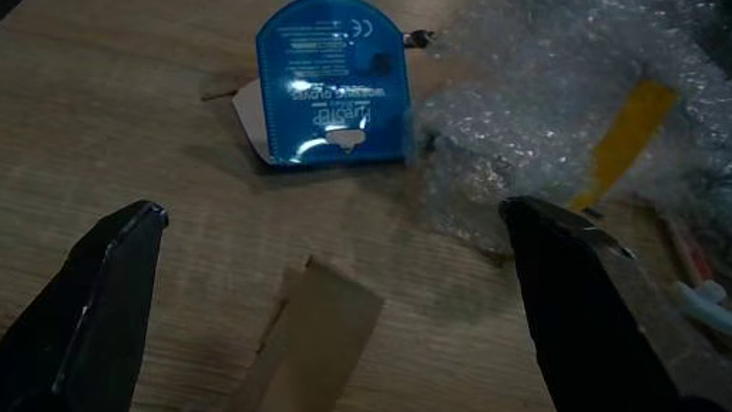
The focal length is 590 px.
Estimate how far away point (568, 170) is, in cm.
23.4
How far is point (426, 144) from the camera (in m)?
0.250
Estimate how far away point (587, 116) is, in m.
0.249
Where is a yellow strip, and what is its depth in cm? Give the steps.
Pixel: (623, 124)
Opposite edges: (603, 136), (636, 157)
Span in pixels = sqrt((636 - 603)^2 + (157 - 136)^2) = 39 px
True span: about 1.6 cm
Distance from the camera = focal length * true span / span in pixels = 590 * 1.6 / 39 = 24.2 cm
